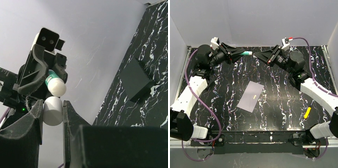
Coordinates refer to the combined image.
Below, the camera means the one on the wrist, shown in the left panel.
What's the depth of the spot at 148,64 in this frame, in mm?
603 millimetres.
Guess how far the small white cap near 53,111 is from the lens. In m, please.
The camera is 0.13 metres from the small white cap near 53,111.
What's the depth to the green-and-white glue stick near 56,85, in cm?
16 centimetres.
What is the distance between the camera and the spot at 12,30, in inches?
Somewhere near 25 inches.
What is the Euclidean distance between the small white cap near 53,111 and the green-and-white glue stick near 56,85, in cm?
~4 centimetres
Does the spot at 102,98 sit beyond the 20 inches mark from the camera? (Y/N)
Y
